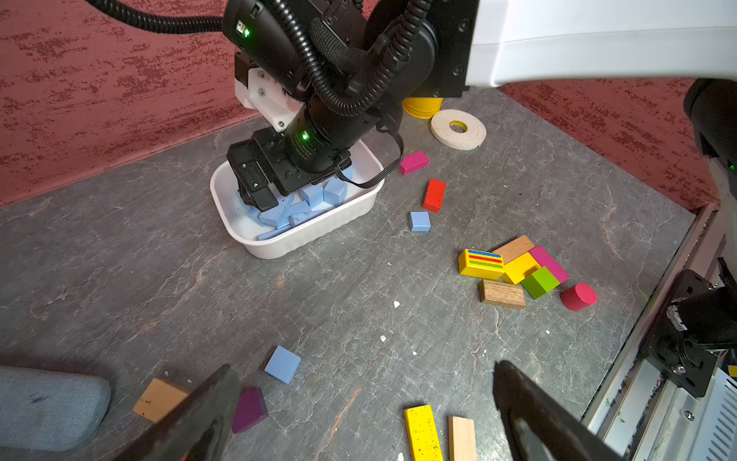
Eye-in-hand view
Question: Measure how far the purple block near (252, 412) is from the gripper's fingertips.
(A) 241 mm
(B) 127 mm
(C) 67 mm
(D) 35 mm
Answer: (A) 241 mm

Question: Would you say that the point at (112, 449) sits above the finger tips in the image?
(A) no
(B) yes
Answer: (A) no

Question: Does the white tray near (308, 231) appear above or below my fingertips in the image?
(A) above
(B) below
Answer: (A) above

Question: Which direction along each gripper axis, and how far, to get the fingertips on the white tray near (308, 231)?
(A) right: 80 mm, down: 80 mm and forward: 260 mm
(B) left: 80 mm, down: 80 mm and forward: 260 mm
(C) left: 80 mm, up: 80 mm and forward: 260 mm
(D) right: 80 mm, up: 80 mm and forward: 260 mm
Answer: (B) left: 80 mm, down: 80 mm and forward: 260 mm

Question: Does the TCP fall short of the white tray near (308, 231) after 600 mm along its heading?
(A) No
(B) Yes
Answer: (A) No

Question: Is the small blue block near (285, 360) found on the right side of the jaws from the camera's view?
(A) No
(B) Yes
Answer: (A) No

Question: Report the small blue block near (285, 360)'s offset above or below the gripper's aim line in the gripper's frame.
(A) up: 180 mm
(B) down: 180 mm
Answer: (B) down: 180 mm

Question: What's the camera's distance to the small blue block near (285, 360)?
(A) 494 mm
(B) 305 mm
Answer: (B) 305 mm

